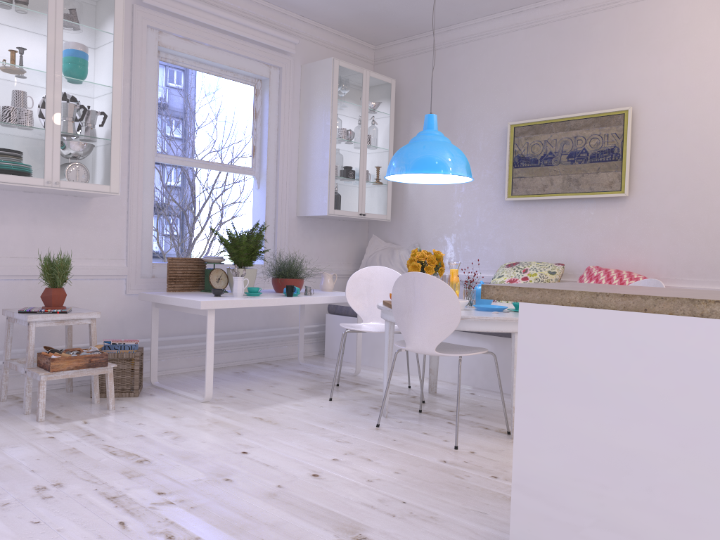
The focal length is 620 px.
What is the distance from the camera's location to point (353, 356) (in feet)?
17.3

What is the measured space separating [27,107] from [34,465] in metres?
1.98

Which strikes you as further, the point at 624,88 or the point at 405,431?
the point at 624,88

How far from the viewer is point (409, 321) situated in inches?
125

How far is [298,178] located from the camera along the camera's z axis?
5446mm

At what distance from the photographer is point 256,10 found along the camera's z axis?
5.04 metres

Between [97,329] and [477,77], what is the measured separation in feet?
11.9

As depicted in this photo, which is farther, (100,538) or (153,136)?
(153,136)

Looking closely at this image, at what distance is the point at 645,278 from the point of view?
4211 millimetres

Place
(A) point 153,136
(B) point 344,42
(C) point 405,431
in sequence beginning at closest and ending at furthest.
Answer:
(C) point 405,431 → (A) point 153,136 → (B) point 344,42

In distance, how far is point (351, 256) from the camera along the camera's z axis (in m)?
6.00

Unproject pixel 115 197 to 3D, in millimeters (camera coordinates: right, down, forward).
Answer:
(-1669, -497, 4260)

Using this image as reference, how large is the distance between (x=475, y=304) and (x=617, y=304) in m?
2.17

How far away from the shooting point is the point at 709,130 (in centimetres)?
411

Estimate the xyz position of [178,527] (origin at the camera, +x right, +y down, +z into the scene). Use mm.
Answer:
(-600, 851, 2059)

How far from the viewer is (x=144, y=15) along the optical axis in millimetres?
4348

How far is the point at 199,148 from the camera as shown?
4.89 meters

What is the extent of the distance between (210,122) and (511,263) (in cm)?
262

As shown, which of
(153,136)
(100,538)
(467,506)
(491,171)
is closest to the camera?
(100,538)

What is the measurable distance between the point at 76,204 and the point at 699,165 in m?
4.11

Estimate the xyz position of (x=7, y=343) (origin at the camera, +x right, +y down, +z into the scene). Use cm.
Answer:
(-203, 42, 359)

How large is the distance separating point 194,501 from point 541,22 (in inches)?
171

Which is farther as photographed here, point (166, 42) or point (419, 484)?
point (166, 42)
